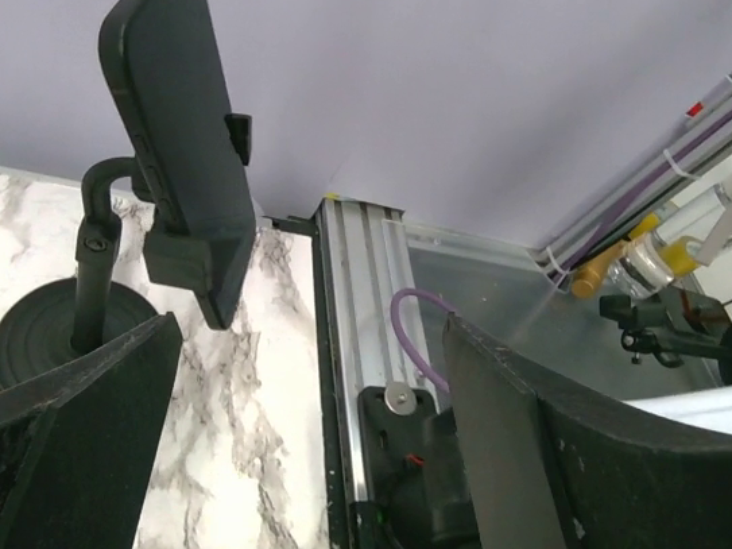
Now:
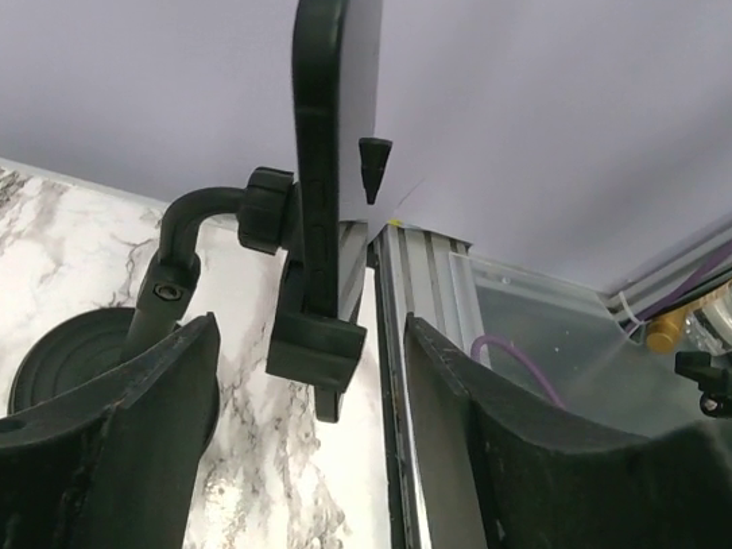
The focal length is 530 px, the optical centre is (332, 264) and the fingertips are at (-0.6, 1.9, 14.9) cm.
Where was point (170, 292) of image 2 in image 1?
[97, 243]
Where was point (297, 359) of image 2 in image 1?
[168, 267]
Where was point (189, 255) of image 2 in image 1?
[107, 213]
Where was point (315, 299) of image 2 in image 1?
[168, 221]
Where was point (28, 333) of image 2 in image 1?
[3, 302]
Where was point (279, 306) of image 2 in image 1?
[152, 232]
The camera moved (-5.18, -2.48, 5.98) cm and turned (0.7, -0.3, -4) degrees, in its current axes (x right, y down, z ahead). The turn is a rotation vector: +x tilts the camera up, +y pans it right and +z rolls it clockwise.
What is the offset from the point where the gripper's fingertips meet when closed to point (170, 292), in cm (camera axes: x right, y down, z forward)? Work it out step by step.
In image 1: (97, 243)
Lens distortion: small
Without the rotation = (97, 243) rotated by (-0.7, 0.3, 4) degrees = (102, 233)
Parallax in x = 102 - 170 = -68 px
Pixels from centre = 102 - 332 = -230 px
Depth = (focal length · move right - pixels from centre · move ahead) / parallax = (530 · (-5.18) - (-230) · 5.98) / (-68) = (-2745.4 - (-1375.4)) / (-68) = -1370 / (-68) = 20.1 cm
Right of the camera = (x - centre x) · depth / focal length = (170 - 332) · 20.1 / 530 = -6.1 cm
Down from the camera = (y - centre y) · depth / focal length = (292 - 264) · 20.1 / 530 = 1.1 cm
Offset = (right, down, depth) - fingertips = (-6.1, 1.1, 20.1) - (-0.6, 1.9, 14.9) = (-5.5, -0.8, 5.2) cm
Would closing now pinch that exact spot? no
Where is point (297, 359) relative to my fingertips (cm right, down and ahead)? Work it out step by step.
In image 1: (168, 267)
Lens distortion: small
Without the rotation = (168, 267) rotated by (-0.7, 0.3, 4) degrees = (171, 262)
Parallax in x = 171 - 297 = -126 px
Pixels from centre = 171 - 332 = -161 px
Depth = (focal length · move right - pixels from centre · move ahead) / parallax = (530 · (-5.18) - (-161) · 5.98) / (-126) = (-2745.4 - (-962.78)) / (-126) = -1782.62 / (-126) = 14.1 cm
Right of the camera = (x - centre x) · depth / focal length = (297 - 332) · 14.1 / 530 = -0.9 cm
Down from the camera = (y - centre y) · depth / focal length = (359 - 264) · 14.1 / 530 = 2.5 cm
Offset = (right, down, depth) - fingertips = (-0.9, 2.5, 14.1) - (-0.6, 1.9, 14.9) = (-0.3, 0.6, -0.8) cm
Would closing now pinch that exact spot? yes
